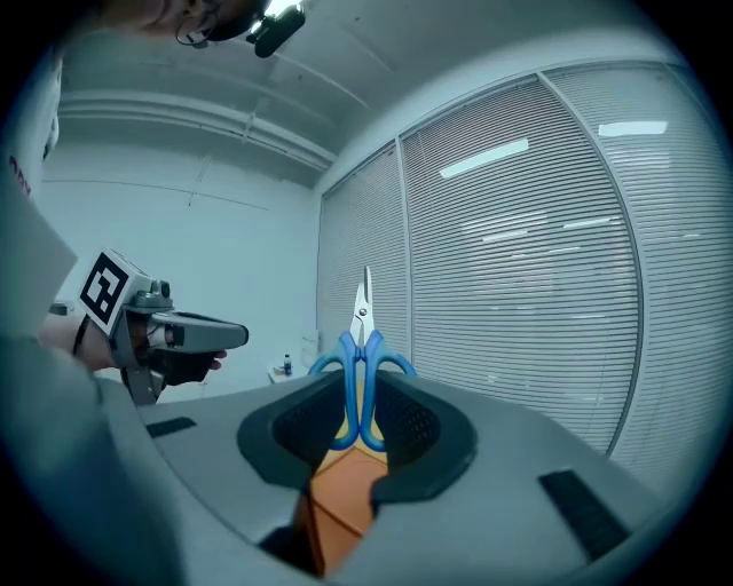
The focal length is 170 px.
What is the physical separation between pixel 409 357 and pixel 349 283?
2.440 ft

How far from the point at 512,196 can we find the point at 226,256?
7.157 ft

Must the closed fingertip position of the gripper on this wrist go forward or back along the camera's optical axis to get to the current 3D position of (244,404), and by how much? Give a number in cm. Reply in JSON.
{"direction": "back", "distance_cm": 5.2}

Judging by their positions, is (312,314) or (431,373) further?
(312,314)

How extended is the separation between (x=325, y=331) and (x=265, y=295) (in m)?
0.739

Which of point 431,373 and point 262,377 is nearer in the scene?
point 431,373

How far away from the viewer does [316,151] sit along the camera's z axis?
1.597 metres

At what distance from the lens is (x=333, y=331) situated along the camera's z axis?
152.2 cm

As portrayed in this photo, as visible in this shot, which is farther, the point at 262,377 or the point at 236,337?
the point at 262,377

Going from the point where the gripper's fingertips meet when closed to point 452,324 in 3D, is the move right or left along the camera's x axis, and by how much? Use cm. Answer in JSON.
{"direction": "right", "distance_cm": 42.7}

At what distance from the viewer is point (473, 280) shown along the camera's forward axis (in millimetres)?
725

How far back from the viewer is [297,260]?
188.2 centimetres

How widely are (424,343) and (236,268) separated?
1764mm

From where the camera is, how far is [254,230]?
1581 mm

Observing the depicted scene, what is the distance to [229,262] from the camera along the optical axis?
141.6 centimetres

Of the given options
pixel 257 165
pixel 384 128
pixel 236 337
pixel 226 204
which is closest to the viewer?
pixel 236 337

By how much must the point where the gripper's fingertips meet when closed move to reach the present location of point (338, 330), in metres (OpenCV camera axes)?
(-0.240, 0.302, 1.360)

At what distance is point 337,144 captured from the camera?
1748 mm

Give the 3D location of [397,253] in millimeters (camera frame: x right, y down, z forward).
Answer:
(194, -224, 1052)

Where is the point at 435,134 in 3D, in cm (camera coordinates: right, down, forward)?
(45.1, -101.6, 85.9)

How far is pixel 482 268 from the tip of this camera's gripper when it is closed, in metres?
0.808

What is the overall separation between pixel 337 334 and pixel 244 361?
1.021 metres

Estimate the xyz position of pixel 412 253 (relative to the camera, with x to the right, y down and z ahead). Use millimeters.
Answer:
(266, -208, 969)

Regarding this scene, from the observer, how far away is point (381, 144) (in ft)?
3.882

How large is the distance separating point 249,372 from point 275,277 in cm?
103.5

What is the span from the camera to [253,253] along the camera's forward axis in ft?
5.159

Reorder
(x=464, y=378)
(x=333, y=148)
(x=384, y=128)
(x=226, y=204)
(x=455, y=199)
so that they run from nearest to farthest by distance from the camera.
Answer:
(x=464, y=378) < (x=455, y=199) < (x=384, y=128) < (x=226, y=204) < (x=333, y=148)
